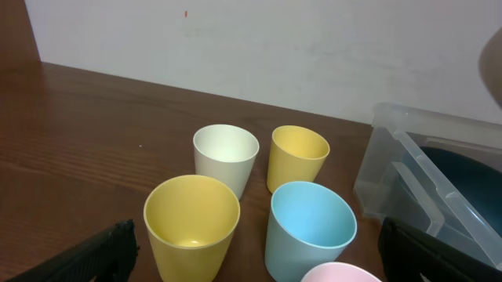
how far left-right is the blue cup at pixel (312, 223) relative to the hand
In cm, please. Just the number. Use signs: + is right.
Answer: 6.4
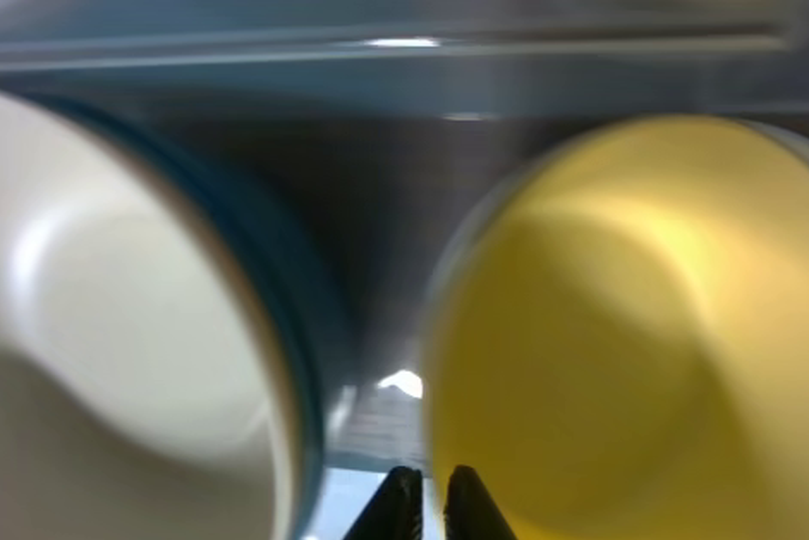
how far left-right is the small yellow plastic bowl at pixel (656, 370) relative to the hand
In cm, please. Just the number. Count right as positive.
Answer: 7.0
